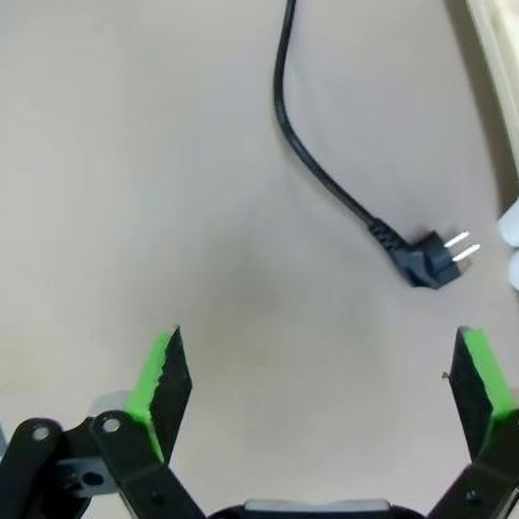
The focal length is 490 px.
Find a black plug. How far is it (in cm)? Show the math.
Pixel: (430, 262)
Opposite edges: (417, 287), (424, 236)
Size in pixels = √((424 − 417)² + (287 − 236)²) = 51 px
Actual size ≈ 3.3 cm
Depth = focal length × actual size / size in pixels = 490 × 3.3 / 51 = 31.7 cm
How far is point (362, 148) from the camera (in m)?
0.33
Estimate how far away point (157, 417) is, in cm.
10.3
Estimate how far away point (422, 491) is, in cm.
32.3
